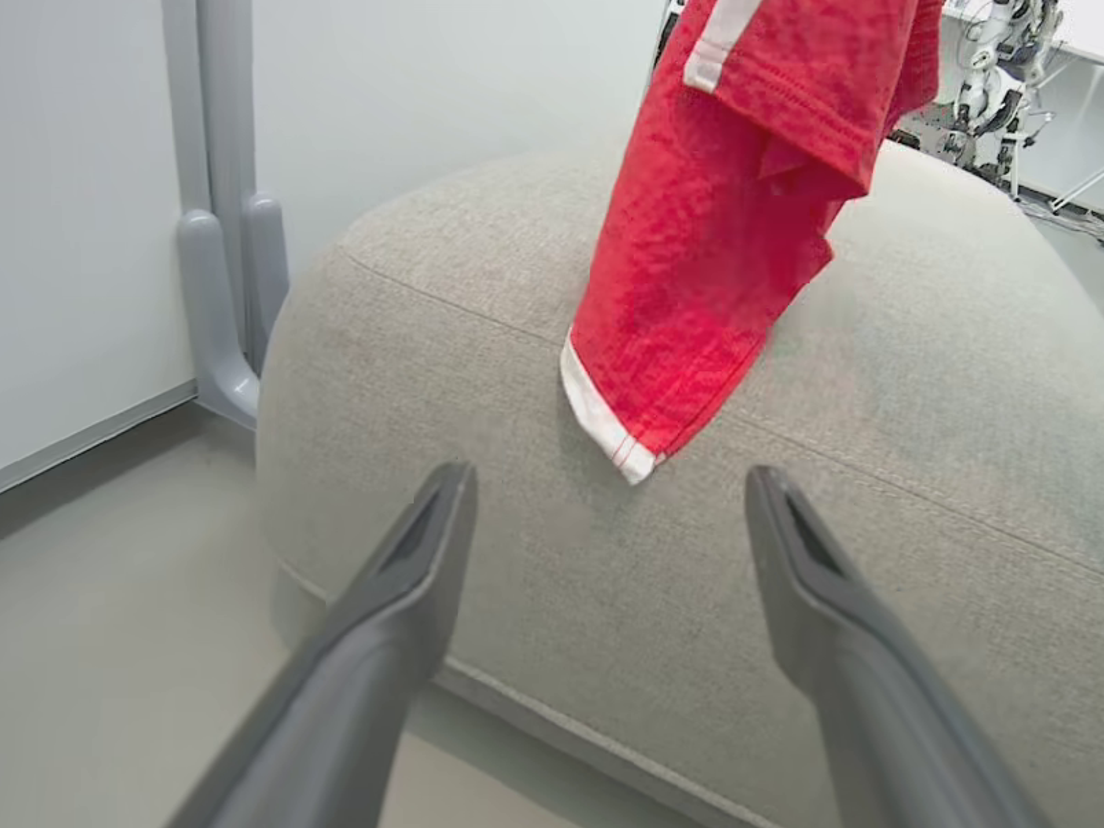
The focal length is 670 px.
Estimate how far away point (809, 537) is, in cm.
9.3
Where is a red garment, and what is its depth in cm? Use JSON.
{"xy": [800, 55], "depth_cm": 24.2}
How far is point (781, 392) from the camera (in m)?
0.316
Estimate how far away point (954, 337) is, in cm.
36.9
